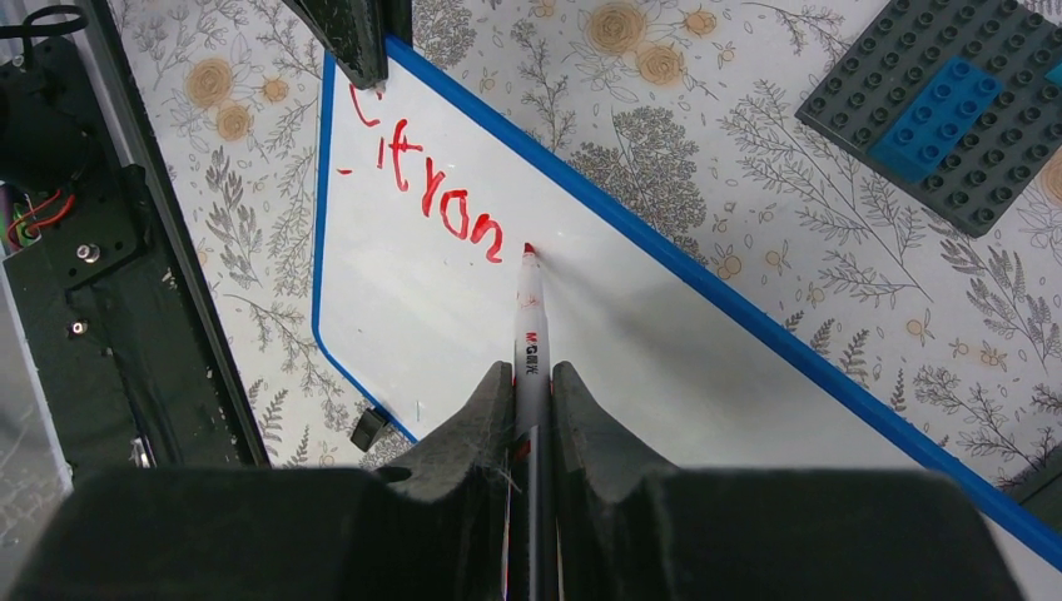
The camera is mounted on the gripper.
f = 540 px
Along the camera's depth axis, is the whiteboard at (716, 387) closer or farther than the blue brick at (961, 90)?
closer

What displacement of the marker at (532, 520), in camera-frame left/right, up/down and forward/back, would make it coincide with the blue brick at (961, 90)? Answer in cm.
23.8 cm to the right, then 16.2 cm up, then 19.5 cm forward

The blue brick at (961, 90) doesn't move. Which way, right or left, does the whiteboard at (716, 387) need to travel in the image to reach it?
right

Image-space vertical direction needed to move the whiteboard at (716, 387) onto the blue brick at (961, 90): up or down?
up

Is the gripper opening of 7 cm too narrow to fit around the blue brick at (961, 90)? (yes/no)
no

